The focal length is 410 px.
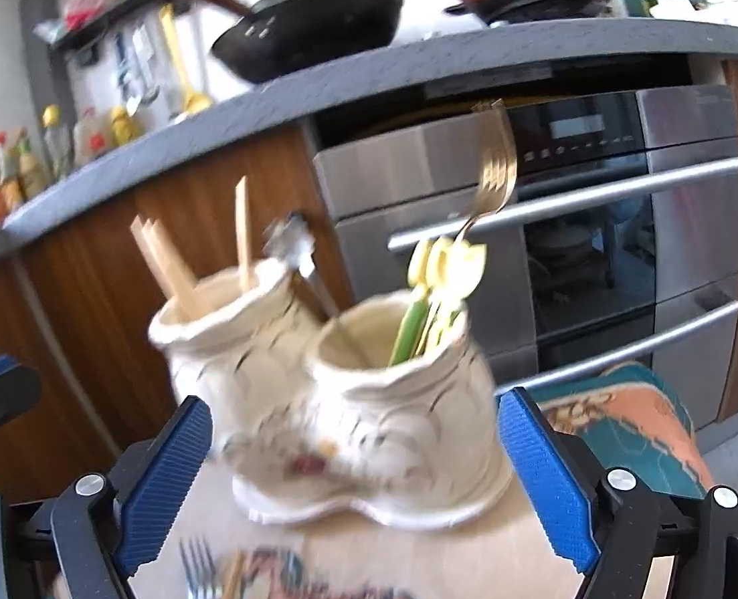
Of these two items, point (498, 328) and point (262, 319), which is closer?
point (262, 319)

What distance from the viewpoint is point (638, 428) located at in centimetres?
21.8

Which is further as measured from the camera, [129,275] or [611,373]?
[129,275]

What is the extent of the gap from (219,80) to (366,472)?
98.8cm

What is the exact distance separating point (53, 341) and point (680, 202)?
91.3cm

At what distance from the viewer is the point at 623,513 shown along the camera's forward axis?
0.193 feet

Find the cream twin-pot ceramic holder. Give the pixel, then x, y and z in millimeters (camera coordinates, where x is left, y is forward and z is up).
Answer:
(357, 416), at (5, 176, -51)

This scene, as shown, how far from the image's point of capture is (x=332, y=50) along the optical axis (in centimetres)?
56.5

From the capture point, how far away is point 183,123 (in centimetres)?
36.6

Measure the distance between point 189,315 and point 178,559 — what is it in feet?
0.565

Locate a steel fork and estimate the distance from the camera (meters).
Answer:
(200,596), 0.190 meters

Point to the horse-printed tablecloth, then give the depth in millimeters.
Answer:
(424, 569), 186 millimeters

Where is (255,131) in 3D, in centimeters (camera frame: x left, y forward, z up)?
(11.1, 37.2, 16.6)

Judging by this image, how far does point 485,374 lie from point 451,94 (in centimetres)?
42.1

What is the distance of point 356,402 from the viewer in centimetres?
17.3

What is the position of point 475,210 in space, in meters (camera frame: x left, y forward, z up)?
(-0.054, 0.201, 0.045)

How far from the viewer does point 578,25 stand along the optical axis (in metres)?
0.320

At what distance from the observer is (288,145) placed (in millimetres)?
405

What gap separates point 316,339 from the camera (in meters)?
0.209

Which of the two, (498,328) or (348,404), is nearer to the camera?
(348,404)
